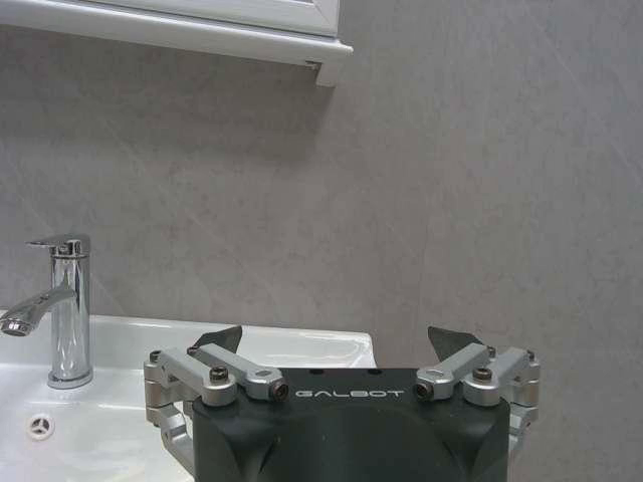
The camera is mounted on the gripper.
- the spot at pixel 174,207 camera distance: 56.0 centimeters
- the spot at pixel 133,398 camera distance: 48.1 centimeters
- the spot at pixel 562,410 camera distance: 65.6 centimeters
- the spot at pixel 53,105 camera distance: 53.2 centimeters
